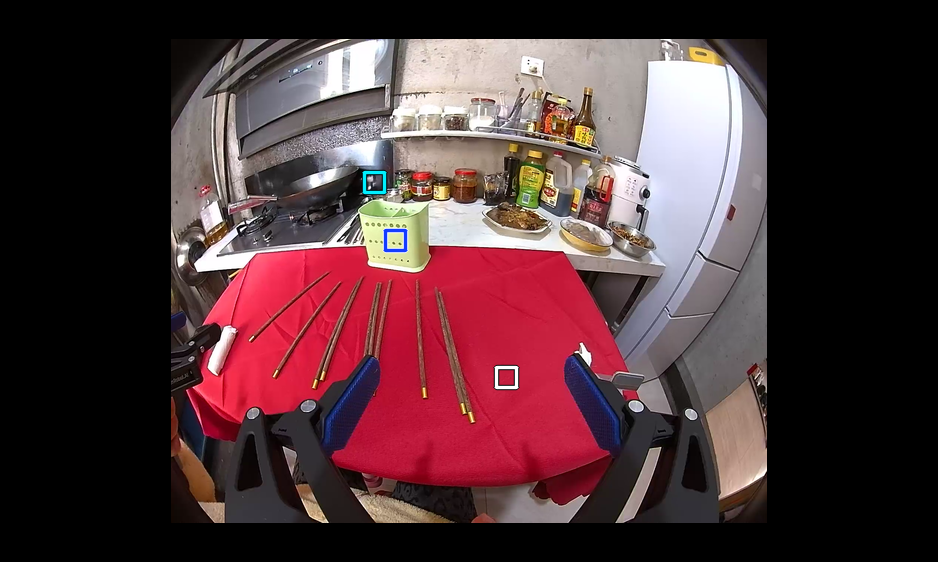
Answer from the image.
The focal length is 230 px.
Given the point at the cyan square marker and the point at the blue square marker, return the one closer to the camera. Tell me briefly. It looks like the point at the blue square marker is nearer.
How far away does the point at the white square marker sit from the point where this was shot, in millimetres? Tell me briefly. About 315 millimetres from the camera.
